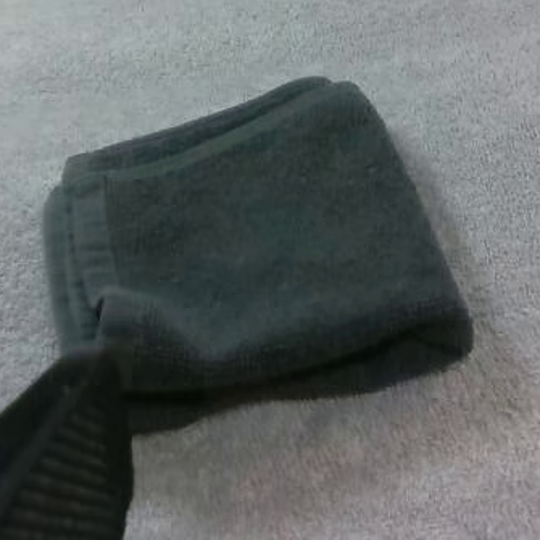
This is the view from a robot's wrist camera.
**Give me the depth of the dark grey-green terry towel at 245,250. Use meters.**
0.365

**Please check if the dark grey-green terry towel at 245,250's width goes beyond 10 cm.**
Yes

